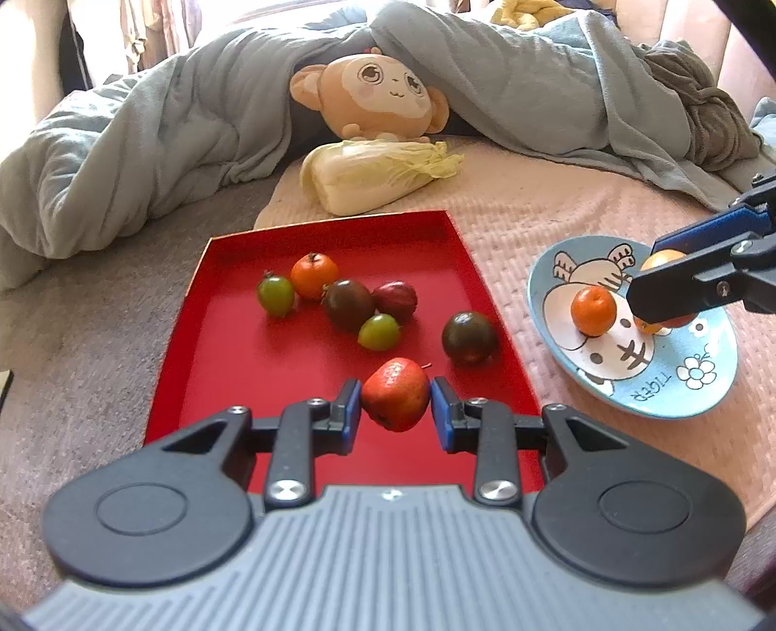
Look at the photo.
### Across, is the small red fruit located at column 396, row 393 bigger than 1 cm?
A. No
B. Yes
B.

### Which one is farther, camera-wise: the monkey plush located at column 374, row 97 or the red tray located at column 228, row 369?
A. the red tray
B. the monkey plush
B.

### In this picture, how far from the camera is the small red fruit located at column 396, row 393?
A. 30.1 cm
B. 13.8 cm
B.

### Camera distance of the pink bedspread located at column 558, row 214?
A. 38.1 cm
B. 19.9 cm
A.

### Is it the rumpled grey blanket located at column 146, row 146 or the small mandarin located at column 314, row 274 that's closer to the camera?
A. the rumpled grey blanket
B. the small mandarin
B.

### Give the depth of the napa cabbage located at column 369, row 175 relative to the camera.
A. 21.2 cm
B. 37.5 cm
B.

